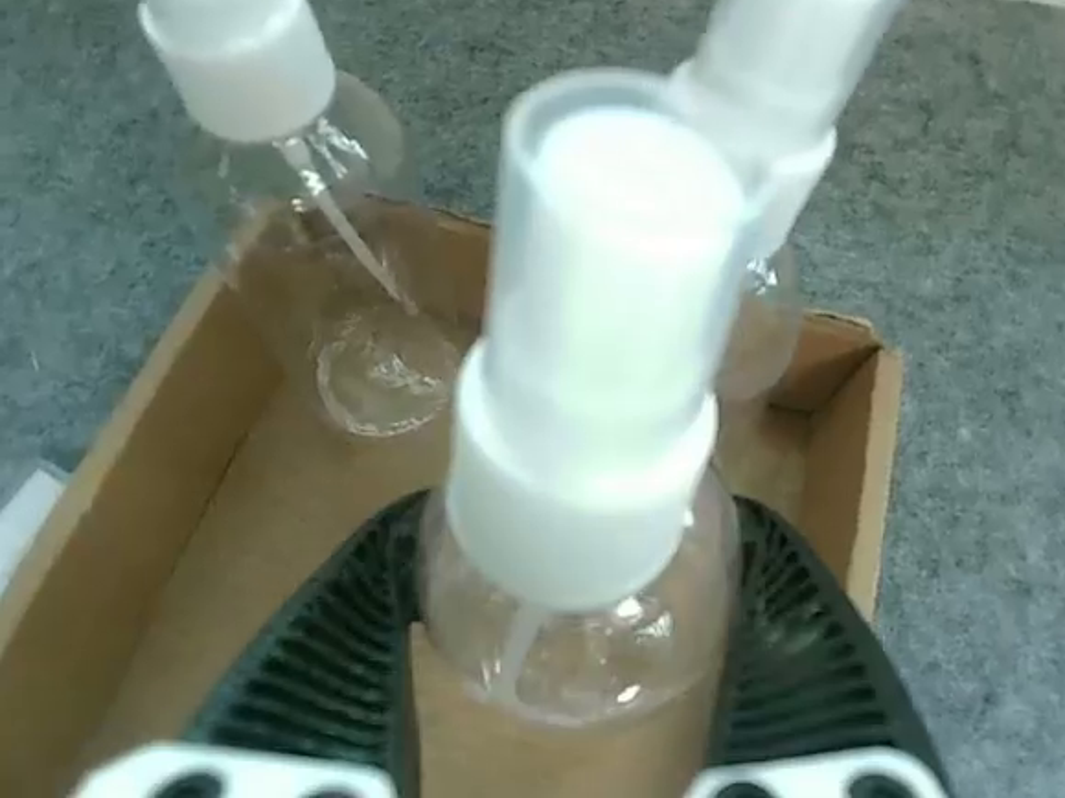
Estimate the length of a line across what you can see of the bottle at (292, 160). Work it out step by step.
Physical size ≈ 3.3 cm
Edges: (206, 190), (399, 124)
Size in the image = √((399 − 206)² + (190 − 124)²) = 204 px
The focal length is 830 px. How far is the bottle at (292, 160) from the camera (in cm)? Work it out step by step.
Distance from the camera = focal length × physical size ÷ size in the image = 830 × 3.3 ÷ 204 = 13.4 cm
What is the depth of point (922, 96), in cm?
27.0
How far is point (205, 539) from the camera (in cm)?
19.7
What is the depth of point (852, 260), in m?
0.241
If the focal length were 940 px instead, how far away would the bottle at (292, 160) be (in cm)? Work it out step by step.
Distance from the camera = focal length × physical size ÷ size in the image = 940 × 3.3 ÷ 204 = 15.2 cm
